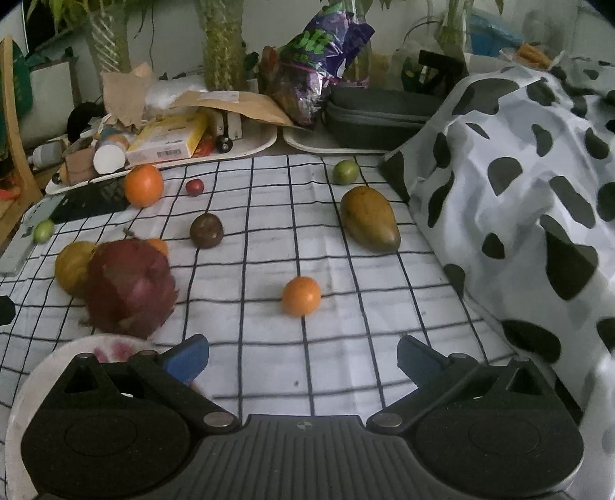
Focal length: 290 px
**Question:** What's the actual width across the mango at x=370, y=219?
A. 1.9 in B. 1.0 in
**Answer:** A.

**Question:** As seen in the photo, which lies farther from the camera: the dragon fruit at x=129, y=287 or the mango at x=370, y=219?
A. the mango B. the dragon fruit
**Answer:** A.

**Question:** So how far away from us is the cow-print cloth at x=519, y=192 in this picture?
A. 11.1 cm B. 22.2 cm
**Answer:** B.

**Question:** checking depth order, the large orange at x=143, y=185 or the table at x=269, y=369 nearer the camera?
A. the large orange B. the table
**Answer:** B.

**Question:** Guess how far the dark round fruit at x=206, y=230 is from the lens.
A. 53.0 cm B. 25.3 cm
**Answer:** B.

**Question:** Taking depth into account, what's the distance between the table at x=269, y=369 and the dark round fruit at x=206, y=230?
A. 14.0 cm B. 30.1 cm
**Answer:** A.

